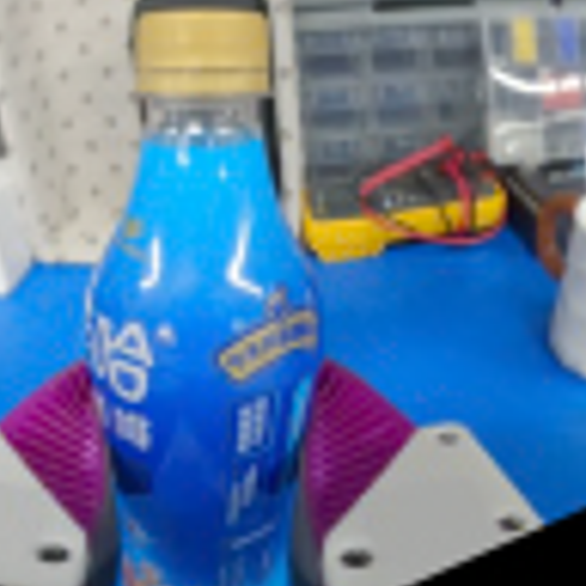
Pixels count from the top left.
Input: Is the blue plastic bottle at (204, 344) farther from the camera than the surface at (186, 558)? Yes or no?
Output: No.
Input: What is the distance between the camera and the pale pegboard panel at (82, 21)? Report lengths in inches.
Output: 16 in.
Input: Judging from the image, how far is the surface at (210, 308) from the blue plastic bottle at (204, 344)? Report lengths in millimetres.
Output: 7 mm.
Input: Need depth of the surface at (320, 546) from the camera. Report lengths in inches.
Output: 3 in.
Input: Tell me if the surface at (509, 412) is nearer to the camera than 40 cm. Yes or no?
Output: Yes.
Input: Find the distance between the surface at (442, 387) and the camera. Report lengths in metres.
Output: 0.31 m.
